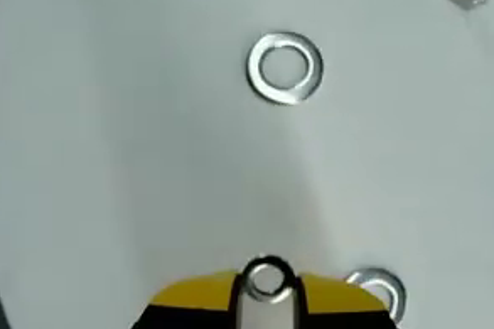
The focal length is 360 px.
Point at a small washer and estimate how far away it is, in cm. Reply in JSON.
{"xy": [272, 41], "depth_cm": 16.4}
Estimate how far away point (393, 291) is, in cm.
13.8
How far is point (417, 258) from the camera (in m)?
0.140
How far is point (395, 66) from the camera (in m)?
0.160
